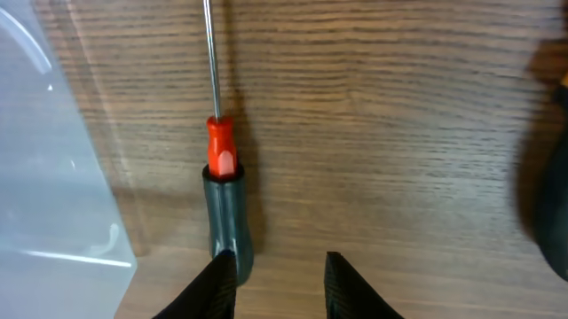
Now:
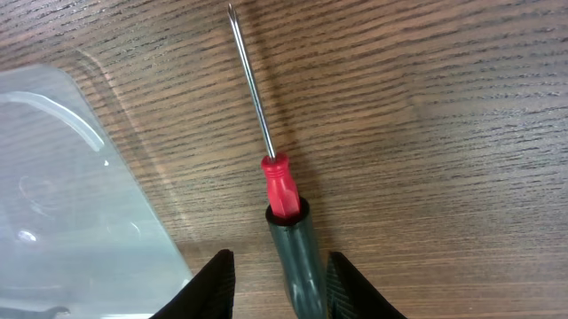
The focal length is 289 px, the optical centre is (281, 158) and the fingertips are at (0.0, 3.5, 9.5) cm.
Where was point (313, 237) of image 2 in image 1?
[244, 203]
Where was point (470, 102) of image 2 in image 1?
[397, 107]
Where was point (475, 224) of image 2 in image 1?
[384, 217]
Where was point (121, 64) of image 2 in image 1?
out of view
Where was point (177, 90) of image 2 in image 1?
[138, 32]
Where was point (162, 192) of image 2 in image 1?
[106, 131]
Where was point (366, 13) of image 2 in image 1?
[325, 5]
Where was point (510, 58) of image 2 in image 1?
[434, 77]
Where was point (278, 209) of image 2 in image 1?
[215, 169]
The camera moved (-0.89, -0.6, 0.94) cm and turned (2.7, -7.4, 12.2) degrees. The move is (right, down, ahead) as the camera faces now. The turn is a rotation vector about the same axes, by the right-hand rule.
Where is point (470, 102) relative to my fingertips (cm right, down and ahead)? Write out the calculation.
Same point in image 1: (397, 107)
Lens distortion: small
Corrected for the turn = (397, 107) rotated by (-2.7, 7.4, -12.2) degrees = (428, 90)
Shift in x = 428 - 470 = -42 px
Pixels from centre = 428 - 281 = 147 px
Depth = (focal length * move right - pixels from centre * move ahead) / shift = (289 * (-0.89) - 147 * 0.94) / (-42) = (-257.21 - 138.18) / (-42) = -395.39 / (-42) = 9.4 cm
Right of the camera = (x - centre x) * depth / focal length = (470 - 281) * 9.4 / 289 = 6.1 cm
Down from the camera = (y - centre y) * depth / focal length = (102 - 158) * 9.4 / 289 = -1.8 cm
From the fingertips = (right, down, depth) - fingertips = (6.1, -1.8, 9.4) - (0.0, 3.5, 9.5) = (6.1, -5.3, -0.1) cm
Is that point where the fingertips would close? no
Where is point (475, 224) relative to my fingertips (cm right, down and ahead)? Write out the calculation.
Same point in image 1: (384, 217)
Lens distortion: small
Corrected for the turn = (384, 217) rotated by (-2.7, 7.4, -12.2) degrees = (442, 206)
Shift in x = 442 - 475 = -33 px
Pixels from centre = 442 - 281 = 161 px
Depth = (focal length * move right - pixels from centre * move ahead) / shift = (289 * (-0.89) - 161 * 0.94) / (-33) = (-257.21 - 151.34) / (-33) = -408.55 / (-33) = 12.4 cm
Right of the camera = (x - centre x) * depth / focal length = (475 - 281) * 12.4 / 289 = 8.3 cm
Down from the camera = (y - centre y) * depth / focal length = (224 - 158) * 12.4 / 289 = 2.8 cm
From the fingertips = (right, down, depth) - fingertips = (8.3, 2.8, 12.4) - (0.0, 3.5, 9.5) = (8.3, -0.7, 2.9) cm
Is that point where the fingertips would close? no
